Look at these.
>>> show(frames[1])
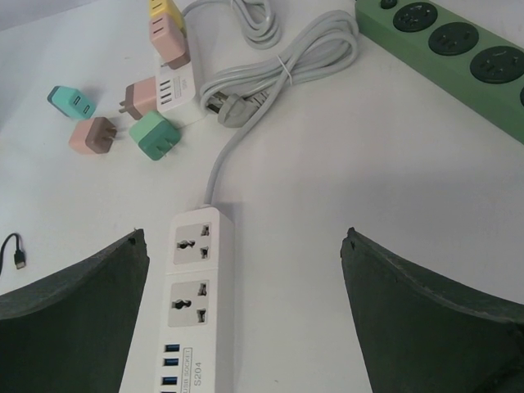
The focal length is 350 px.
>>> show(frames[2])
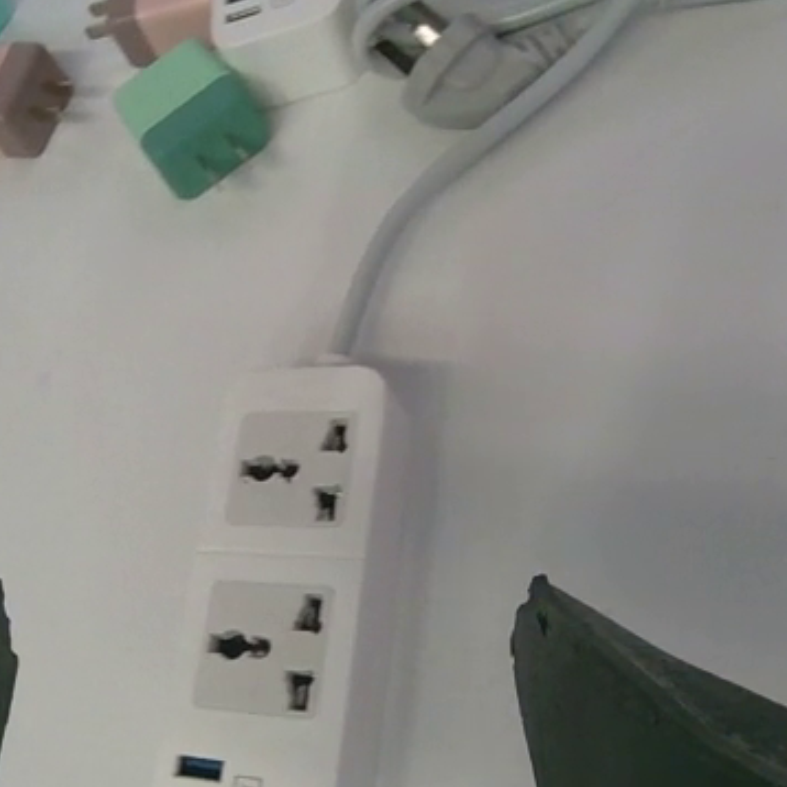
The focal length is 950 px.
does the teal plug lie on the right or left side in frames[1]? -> left
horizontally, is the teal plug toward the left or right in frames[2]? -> left
